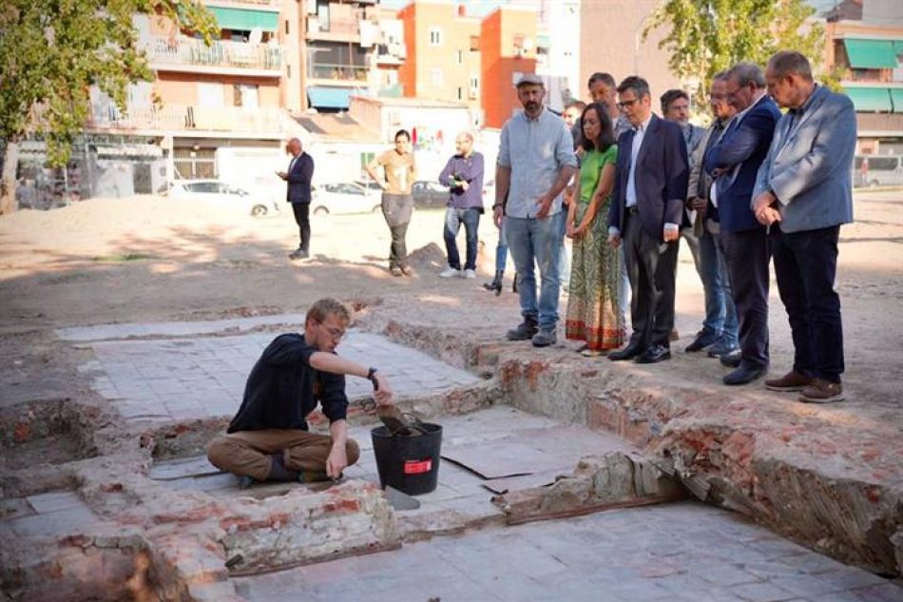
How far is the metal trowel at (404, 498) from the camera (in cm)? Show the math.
Edges: (383, 490), (420, 506)
Actual size: about 20.1 cm
Size in the image = sqrt((420 - 383)^2 + (506 - 490)^2) = 40 px
Focal length: about 970 px
Depth = focal length * actual size / size in the image = 970 * 20.1 / 40 = 487.4 cm
